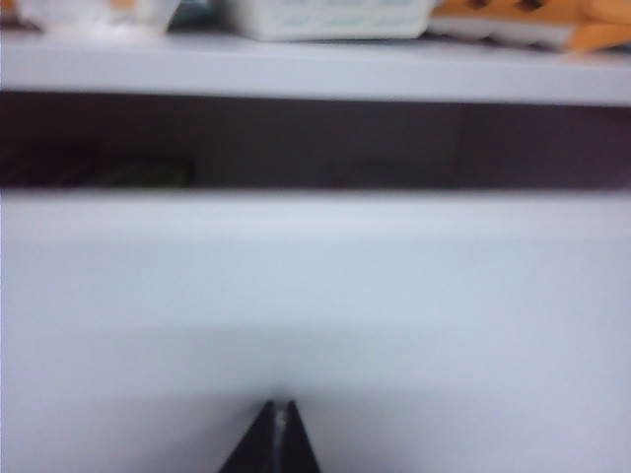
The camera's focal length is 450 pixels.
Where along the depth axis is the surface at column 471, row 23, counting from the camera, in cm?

33.5 centimeters

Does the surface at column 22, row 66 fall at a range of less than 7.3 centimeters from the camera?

no

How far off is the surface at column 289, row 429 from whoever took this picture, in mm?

86 millimeters

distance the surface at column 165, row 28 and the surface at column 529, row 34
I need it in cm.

23.6 centimeters

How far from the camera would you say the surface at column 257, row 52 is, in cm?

20.0 centimeters

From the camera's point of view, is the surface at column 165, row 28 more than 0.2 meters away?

yes

